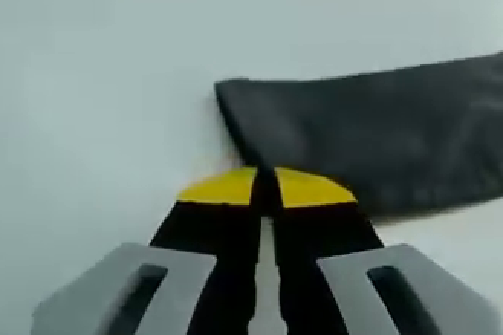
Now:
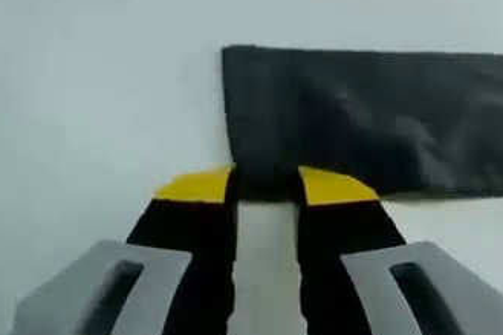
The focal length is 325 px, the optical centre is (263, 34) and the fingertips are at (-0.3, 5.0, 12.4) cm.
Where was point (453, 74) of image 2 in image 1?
[441, 83]
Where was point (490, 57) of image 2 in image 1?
[474, 60]
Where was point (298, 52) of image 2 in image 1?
[295, 82]
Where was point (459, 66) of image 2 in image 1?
[447, 75]
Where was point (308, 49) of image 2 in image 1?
[304, 79]
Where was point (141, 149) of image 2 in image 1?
[142, 165]
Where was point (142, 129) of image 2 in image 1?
[142, 146]
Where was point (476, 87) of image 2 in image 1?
[464, 94]
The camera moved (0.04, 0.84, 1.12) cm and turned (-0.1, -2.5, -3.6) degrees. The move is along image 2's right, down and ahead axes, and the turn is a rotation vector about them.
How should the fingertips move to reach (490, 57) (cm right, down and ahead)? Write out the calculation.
Same point in image 1: (474, 60)
Lens distortion: too large to triangulate
Estimated depth ~ 21.0 cm
Right of the camera ~ 17.9 cm
Down from the camera ~ 1.8 cm
Offset = (right, down, depth) - fingertips = (17.9, 1.8, 21.0) - (-0.3, 5.0, 12.4) = (18.2, -3.2, 8.6) cm
If I closed now, would that point be between the fingertips? no
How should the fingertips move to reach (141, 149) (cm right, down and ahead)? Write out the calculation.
Same point in image 1: (142, 165)
Lens distortion: too large to triangulate
Estimated depth ~ 14.3 cm
Right of the camera ~ -5.9 cm
Down from the camera ~ 5.6 cm
Offset = (right, down, depth) - fingertips = (-5.9, 5.6, 14.3) - (-0.3, 5.0, 12.4) = (-5.6, 0.6, 1.9) cm
If I closed now, would that point be between the fingertips? no
